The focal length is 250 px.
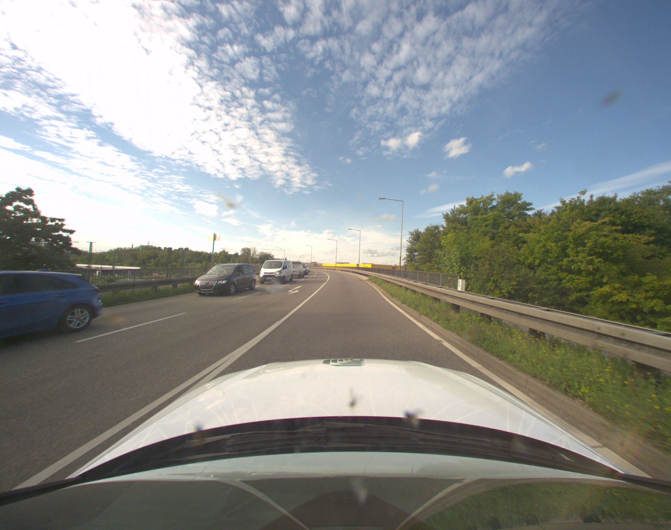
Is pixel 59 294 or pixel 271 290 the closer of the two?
pixel 59 294

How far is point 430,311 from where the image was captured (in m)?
6.65

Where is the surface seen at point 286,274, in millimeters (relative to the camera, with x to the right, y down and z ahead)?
(-4488, 948, 20842)

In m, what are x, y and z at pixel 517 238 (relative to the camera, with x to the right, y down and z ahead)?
(13.50, -1.90, 19.13)

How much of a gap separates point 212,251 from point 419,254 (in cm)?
2021

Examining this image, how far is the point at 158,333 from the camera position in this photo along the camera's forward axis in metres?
5.63

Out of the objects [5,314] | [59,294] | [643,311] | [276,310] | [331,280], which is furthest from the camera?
[331,280]

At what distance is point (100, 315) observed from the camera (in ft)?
20.8

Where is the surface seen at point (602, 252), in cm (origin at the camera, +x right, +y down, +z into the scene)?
(1218, -52, 1169)

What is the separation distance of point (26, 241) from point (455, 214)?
1124 inches

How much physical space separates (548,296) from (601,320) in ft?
32.5

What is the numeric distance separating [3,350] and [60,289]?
139cm

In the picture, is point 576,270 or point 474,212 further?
point 474,212

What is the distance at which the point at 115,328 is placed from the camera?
6161mm

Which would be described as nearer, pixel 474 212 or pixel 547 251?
pixel 547 251

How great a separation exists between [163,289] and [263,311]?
806 centimetres

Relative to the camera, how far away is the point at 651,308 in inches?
381

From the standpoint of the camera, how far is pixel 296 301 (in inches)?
420

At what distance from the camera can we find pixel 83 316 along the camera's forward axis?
233 inches

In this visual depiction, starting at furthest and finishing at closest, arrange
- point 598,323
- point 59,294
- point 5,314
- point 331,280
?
point 331,280, point 59,294, point 5,314, point 598,323

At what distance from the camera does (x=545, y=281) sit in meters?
12.4

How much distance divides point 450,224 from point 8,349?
24287mm

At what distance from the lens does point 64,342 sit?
196 inches
